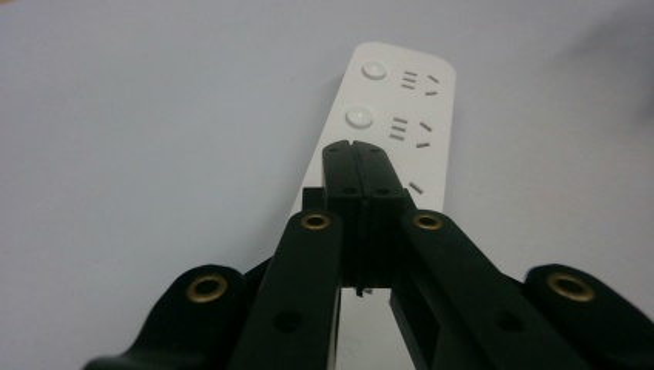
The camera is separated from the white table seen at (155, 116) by 9 inches.
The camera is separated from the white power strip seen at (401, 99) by 8 inches.
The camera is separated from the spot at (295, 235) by 3 inches.
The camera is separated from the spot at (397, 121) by 7 inches.
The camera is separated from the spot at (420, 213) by 3 inches.
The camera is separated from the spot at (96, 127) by 8 inches.
